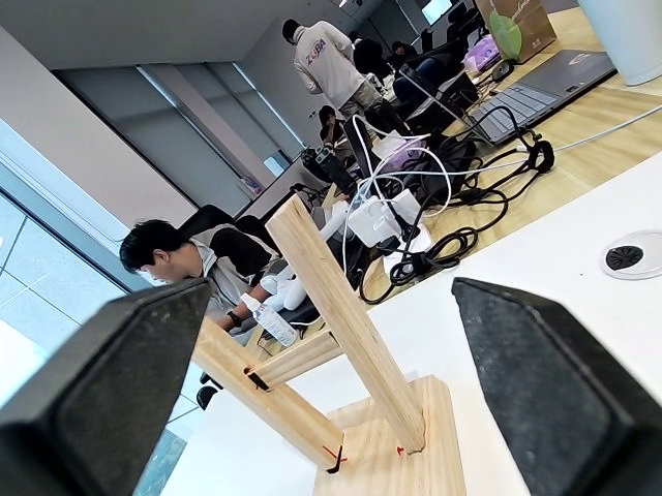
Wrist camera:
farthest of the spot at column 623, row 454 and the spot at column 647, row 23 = spot at column 647, row 23
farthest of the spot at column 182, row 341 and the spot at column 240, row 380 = spot at column 240, row 380
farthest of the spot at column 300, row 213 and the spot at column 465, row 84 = spot at column 465, row 84
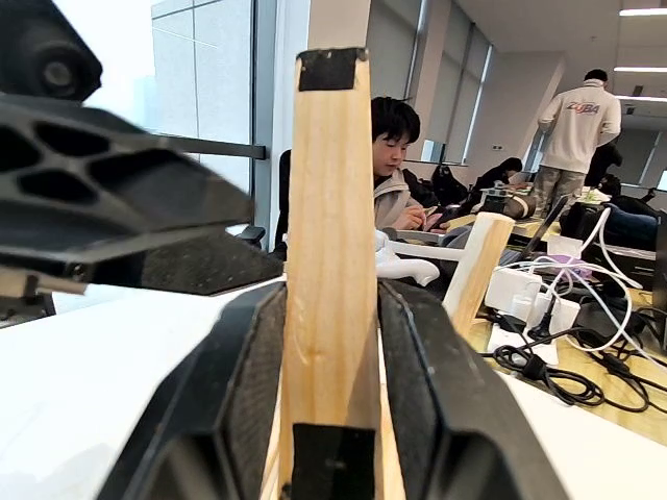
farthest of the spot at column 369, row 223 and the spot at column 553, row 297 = spot at column 553, row 297
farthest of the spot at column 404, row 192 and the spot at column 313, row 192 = spot at column 404, row 192
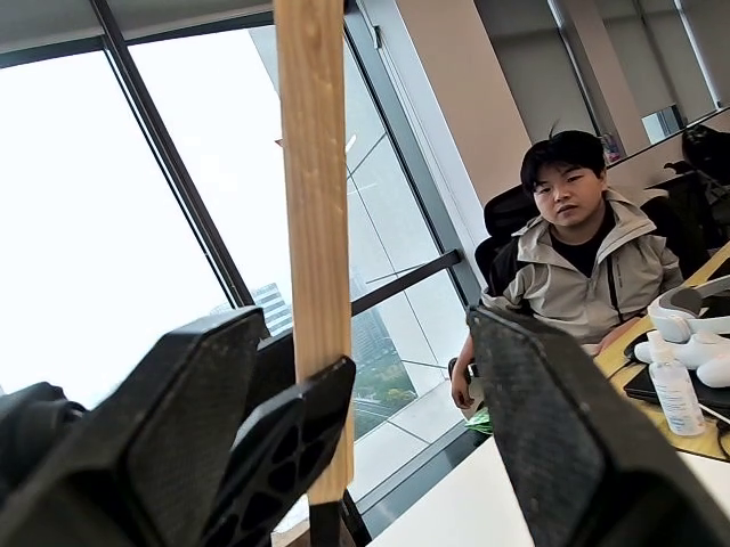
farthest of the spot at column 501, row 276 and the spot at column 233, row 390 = spot at column 501, row 276
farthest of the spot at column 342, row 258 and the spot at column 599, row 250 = spot at column 599, row 250
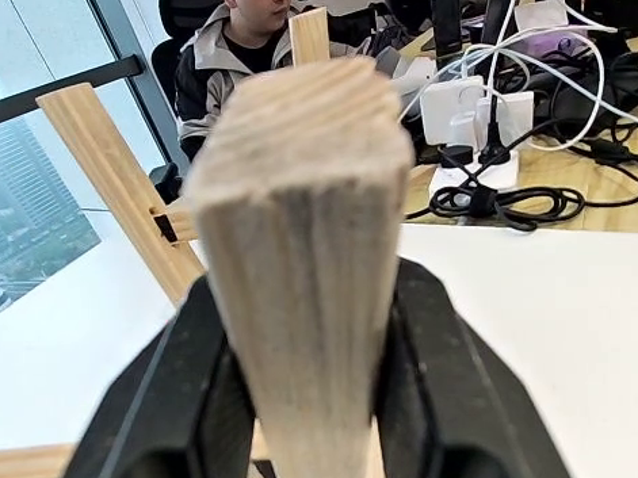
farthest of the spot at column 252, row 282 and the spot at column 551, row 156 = spot at column 551, row 156
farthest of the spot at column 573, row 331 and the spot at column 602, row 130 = spot at column 602, row 130
